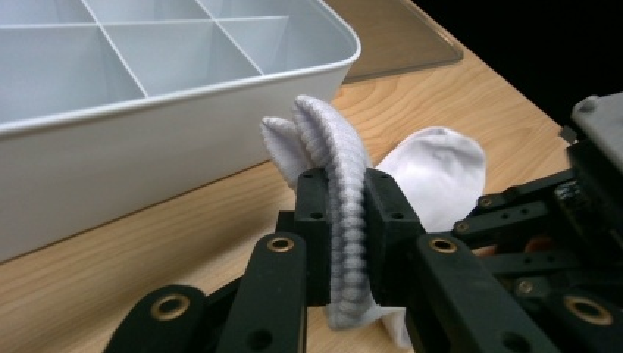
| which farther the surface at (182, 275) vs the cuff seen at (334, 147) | surface at (182, 275) |
